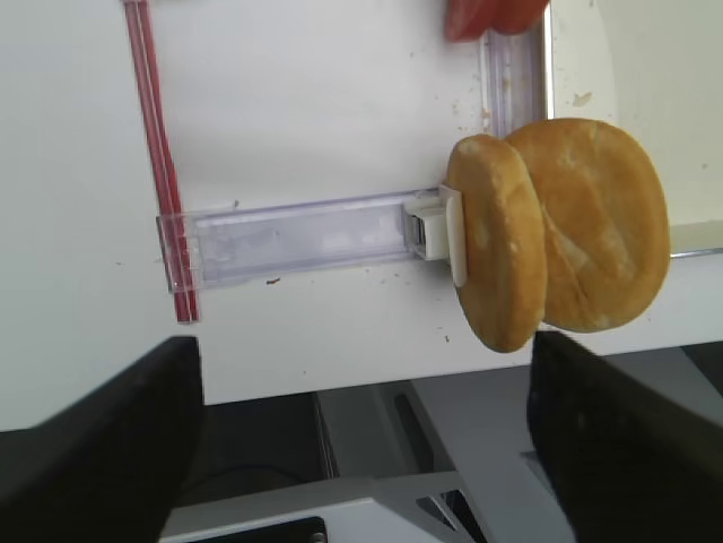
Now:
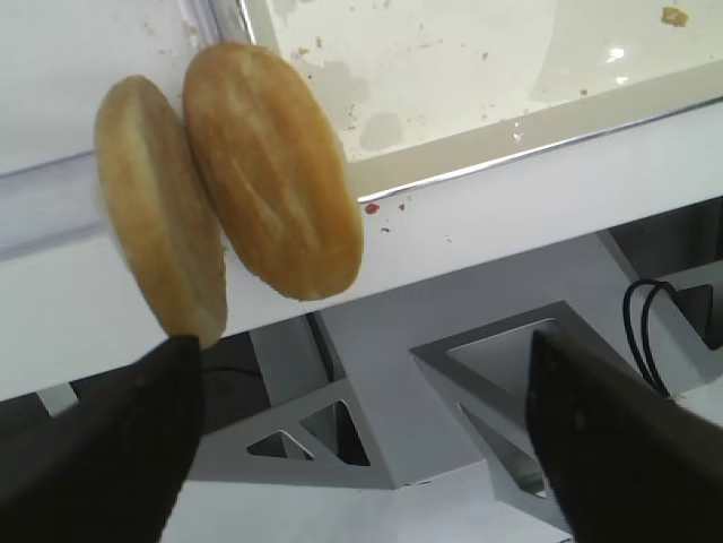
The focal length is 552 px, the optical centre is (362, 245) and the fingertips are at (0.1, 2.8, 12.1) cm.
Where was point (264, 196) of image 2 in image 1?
[571, 234]
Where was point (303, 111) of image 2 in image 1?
[645, 167]
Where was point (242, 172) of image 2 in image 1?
[549, 215]
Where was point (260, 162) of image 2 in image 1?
[581, 204]
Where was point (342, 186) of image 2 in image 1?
[667, 227]
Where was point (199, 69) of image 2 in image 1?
[528, 135]
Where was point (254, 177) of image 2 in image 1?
[566, 217]
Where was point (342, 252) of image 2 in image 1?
[652, 283]
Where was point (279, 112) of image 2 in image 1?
[623, 165]
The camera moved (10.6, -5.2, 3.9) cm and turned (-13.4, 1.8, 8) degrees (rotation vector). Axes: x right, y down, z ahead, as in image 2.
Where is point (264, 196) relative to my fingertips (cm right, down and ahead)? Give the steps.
In image 1: (571, 234)
Lens distortion: small
Corrected for the turn = (571, 234) rotated by (13.4, -1.8, -8) degrees = (546, 74)
Disparity in x = 546 − 264 = 282 px
Pixels from centre = 546 − 362 = 184 px
Depth = (focal length × move right − pixels from centre × move ahead) ÷ disparity = (552 × 10.6 − 184 × 3.9) ÷ 282 = (5851.2 − 717.6) ÷ 282 = 5133.6 ÷ 282 = 18.2 cm
Right of the camera = (x − centre x) × depth ÷ focal length = (264 − 362) × 18.2 ÷ 552 = -3.2 cm
Down from the camera = (y − centre y) × depth ÷ focal length = (196 − 245) × 18.2 ÷ 552 = -1.6 cm
Offset = (right, down, depth) − fingertips = (-3.2, -1.6, 18.2) − (0.1, 2.8, 12.1) = (-3.3, -4.4, 6.1) cm
Would closing now pinch that exact spot? no
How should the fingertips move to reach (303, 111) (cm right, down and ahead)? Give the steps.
In image 1: (645, 167)
Lens distortion: small
Corrected for the turn = (645, 167) rotated by (13.4, -1.8, -8) degrees = (619, -10)
Disparity in x = 619 − 303 = 316 px
Pixels from centre = 619 − 362 = 257 px
Depth = (focal length × move right − pixels from centre × move ahead) ÷ disparity = (552 × 10.6 − 257 × 3.9) ÷ 316 = (5851.2 − 1002.3) ÷ 316 = 4848.9 ÷ 316 = 15.3 cm
Right of the camera = (x − centre x) × depth ÷ focal length = (303 − 362) × 15.3 ÷ 552 = -1.6 cm
Down from the camera = (y − centre y) × depth ÷ focal length = (111 − 245) × 15.3 ÷ 552 = -3.7 cm
Offset = (right, down, depth) − fingertips = (-1.6, -3.7, 15.3) − (0.1, 2.8, 12.1) = (-1.7, -6.5, 3.2) cm
Would closing now pinch that exact spot? no
